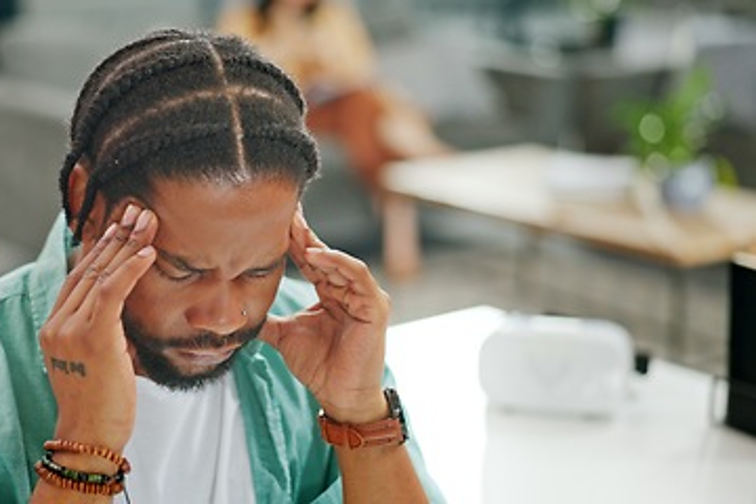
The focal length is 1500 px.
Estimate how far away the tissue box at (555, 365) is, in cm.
207.2
